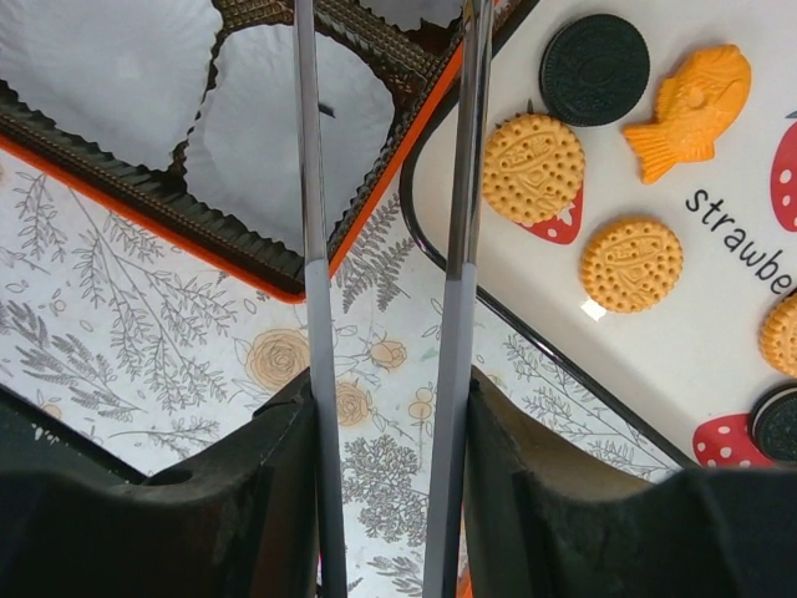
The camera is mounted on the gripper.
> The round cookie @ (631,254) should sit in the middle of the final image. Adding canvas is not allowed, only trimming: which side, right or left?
left
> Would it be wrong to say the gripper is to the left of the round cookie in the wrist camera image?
no
